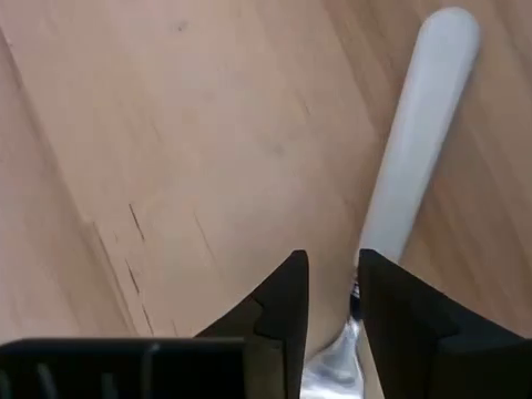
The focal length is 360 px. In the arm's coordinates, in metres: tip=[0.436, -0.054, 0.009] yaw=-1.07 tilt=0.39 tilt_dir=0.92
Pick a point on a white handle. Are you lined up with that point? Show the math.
White handle: pixel (447, 39)
Where the gripper would land: (339, 255)
Error right in the image ≈ 0.034 m
Error up in the image ≈ 0.068 m
Image right, in the arm's axes = (cos(yaw), sin(yaw)) = (cos(-1.07), sin(-1.07)) = (0.480, -0.877)
Image up, in the arm's axes = (-sin(yaw), cos(yaw)) = (0.877, 0.480)
Move = error right * image right + error up * image up = 0.034 * (0.480, -0.877) + 0.068 * (0.877, 0.480) = (0.076, 0.003) m
Goal = tip + move = (0.436, -0.054) + (0.076, 0.003) = (0.512, -0.051) m
Length of the move = sqrt(0.076^2 + 0.003^2) = 0.076 m
Lined up (within 0.02 m)? 0.076 >= 0.02, so no
